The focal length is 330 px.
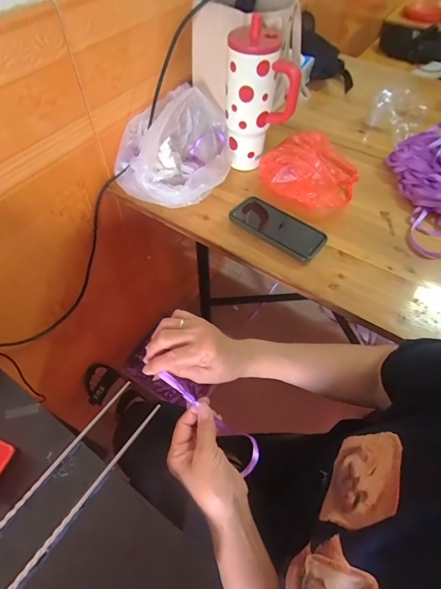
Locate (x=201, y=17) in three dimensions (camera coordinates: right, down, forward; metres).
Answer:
(-0.034, -0.500, 0.595)

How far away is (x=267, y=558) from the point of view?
33.7 cm

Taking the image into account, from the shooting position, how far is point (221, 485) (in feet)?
1.127

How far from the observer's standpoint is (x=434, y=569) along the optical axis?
0.201 meters

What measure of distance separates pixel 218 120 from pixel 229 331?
885 mm

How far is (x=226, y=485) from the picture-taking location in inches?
13.61

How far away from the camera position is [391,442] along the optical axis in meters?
0.298

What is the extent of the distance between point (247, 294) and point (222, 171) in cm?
72.7

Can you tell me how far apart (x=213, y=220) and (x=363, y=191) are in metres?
0.296

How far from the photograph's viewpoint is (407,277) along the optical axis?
522mm

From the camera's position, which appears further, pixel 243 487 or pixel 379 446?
pixel 243 487

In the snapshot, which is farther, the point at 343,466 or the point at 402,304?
the point at 402,304

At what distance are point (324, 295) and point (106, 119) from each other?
48.0cm

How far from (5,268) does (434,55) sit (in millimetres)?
2032

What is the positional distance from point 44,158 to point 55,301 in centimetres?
28.8

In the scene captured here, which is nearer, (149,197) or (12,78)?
(12,78)

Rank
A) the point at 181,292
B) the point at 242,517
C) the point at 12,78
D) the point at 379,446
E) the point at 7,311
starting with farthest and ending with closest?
the point at 181,292 → the point at 7,311 → the point at 12,78 → the point at 242,517 → the point at 379,446

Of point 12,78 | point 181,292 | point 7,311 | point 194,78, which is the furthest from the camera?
point 181,292

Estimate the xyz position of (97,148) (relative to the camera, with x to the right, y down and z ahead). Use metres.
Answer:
(-0.223, -0.263, 0.595)

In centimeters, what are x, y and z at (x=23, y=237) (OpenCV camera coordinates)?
(-33.6, -9.7, 56.2)

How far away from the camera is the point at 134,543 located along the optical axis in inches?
16.45

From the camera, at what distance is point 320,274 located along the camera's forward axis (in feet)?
1.724

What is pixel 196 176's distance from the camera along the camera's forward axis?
0.590 metres
